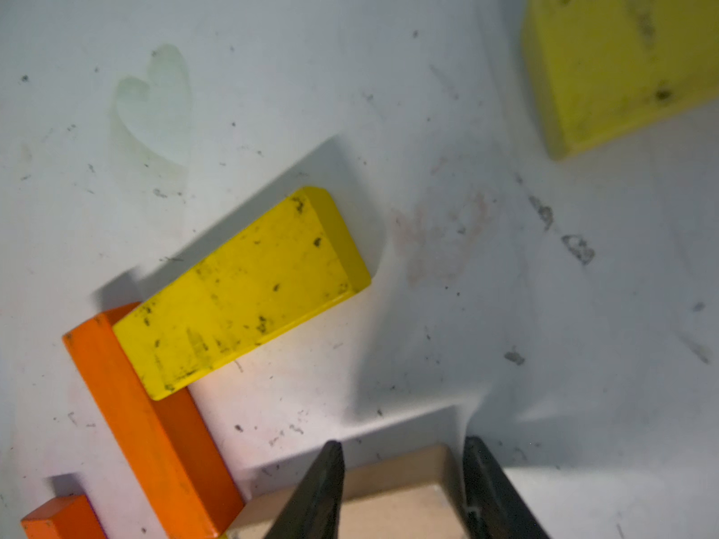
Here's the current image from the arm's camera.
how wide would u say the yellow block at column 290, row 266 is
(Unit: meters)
0.029 m

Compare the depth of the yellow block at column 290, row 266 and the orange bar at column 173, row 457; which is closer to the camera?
the yellow block

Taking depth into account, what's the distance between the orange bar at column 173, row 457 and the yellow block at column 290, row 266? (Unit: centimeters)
9.0 cm

